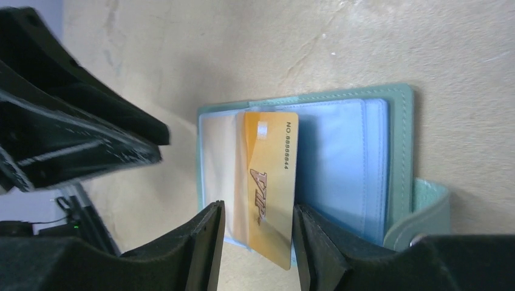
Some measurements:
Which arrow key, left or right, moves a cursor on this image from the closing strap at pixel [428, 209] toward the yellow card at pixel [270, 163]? left
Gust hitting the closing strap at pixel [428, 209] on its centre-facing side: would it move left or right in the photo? right
